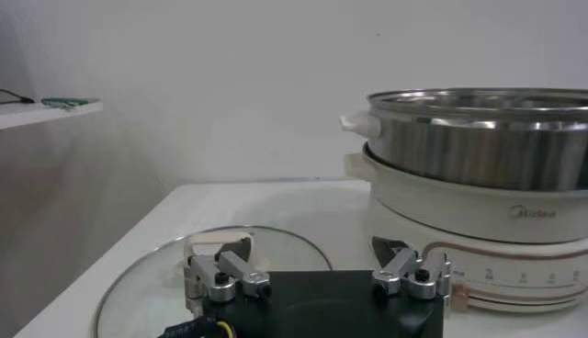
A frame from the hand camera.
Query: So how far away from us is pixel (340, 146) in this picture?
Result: Approximately 72.5 cm
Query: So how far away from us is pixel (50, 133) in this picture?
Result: Approximately 74.9 cm
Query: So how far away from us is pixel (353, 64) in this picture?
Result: Approximately 66.1 cm
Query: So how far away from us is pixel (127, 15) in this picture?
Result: Approximately 64.8 cm
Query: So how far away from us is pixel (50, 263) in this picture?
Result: Approximately 88.6 cm
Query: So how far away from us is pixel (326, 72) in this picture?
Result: Approximately 66.9 cm
